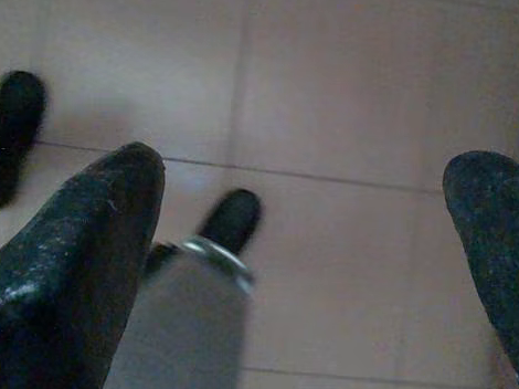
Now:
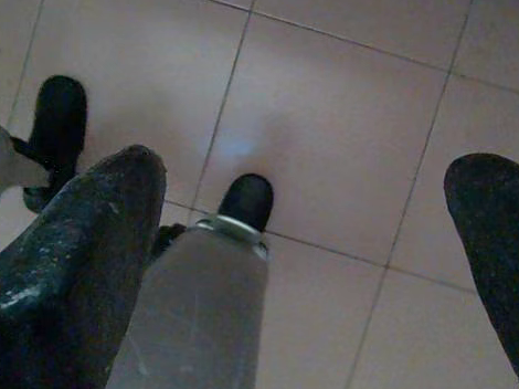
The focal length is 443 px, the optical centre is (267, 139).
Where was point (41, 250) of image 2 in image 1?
on the gripper
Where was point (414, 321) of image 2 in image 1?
[282, 216]
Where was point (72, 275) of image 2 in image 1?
on the gripper
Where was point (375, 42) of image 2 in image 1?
out of view
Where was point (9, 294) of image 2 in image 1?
on the gripper
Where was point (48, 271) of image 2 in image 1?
on the gripper
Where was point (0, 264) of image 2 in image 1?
on the gripper
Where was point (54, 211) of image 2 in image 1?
on the gripper
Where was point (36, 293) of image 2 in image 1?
on the gripper
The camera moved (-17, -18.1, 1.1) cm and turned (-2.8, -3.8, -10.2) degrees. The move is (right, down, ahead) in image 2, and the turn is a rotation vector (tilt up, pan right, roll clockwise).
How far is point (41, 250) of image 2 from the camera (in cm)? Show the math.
Match in image 1: it moves with the camera, so can't triangulate
Estimated depth ≈ 6.0 cm
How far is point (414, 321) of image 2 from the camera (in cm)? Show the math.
Match in image 1: (282, 216)
Lens distortion: small
Corrected for the turn = (282, 216) rotated by (2.8, 3.8, 10.2) degrees = (299, 198)
Disparity in y = 198 - 321 = -123 px
Pixels from centre = 198 - 139 = 59 px
Depth = (focal length * move down - pixels from centre * move ahead) / disparity = (443 * (-18.1) - 59 * 1.1) / (-123) = (-8018.3 - 64.9) / (-123) = -8083.2 / (-123) = 65.7 cm
